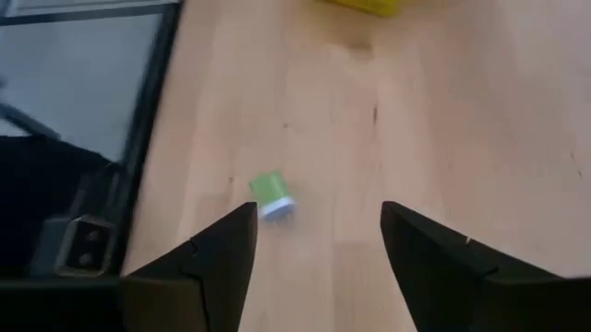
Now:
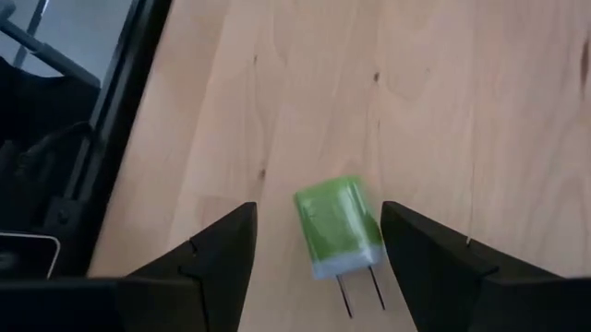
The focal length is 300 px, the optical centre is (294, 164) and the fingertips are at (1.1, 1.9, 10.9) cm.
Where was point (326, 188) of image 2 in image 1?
[264, 176]
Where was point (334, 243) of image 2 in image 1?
[268, 198]
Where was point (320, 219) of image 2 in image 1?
[262, 189]
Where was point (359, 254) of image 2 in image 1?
[279, 201]
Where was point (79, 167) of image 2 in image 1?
[115, 190]
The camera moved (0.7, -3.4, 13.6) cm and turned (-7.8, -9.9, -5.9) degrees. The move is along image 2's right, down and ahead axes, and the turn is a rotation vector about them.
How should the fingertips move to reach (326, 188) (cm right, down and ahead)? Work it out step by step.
Match in image 1: (264, 176)
Lens distortion: small
Corrected for the turn = (264, 176) rotated by (7.8, 9.9, 5.9) degrees = (317, 135)
Parallax in y = 135 - 188 = -53 px
Pixels from centre = 135 - 164 = -29 px
Depth = (focal length * move down - pixels from centre * move ahead) / parallax = (300 * (-3.4) - (-29) * 13.6) / (-53) = (-1020 - (-394.4)) / (-53) = -625.6 / (-53) = 11.8 cm
Right of the camera = (x - centre x) * depth / focal length = (326 - 294) * 11.8 / 300 = 1.3 cm
Down from the camera = (y - centre y) * depth / focal length = (188 - 164) * 11.8 / 300 = 0.9 cm
From the fingertips = (right, down, depth) - fingertips = (1.3, 0.9, 11.8) - (1.1, 1.9, 10.9) = (0.2, -1.0, 0.9) cm
Would closing now pinch that exact spot? maybe
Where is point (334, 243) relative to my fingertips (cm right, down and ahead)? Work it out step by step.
Match in image 1: (268, 198)
Lens distortion: small
Corrected for the turn = (268, 198) rotated by (7.8, 9.9, 5.9) degrees = (319, 157)
Parallax in y = 157 - 243 = -86 px
Pixels from centre = 157 - 164 = -7 px
Depth = (focal length * move down - pixels from centre * move ahead) / parallax = (300 * (-3.4) - (-7) * 13.6) / (-86) = (-1020 - (-95.2)) / (-86) = -924.8 / (-86) = 10.8 cm
Right of the camera = (x - centre x) * depth / focal length = (334 - 294) * 10.8 / 300 = 1.4 cm
Down from the camera = (y - centre y) * depth / focal length = (243 - 164) * 10.8 / 300 = 2.8 cm
From the fingertips = (right, down, depth) - fingertips = (1.4, 2.8, 10.8) - (1.1, 1.9, 10.9) = (0.3, 0.9, -0.1) cm
Would closing now pinch that exact spot? yes
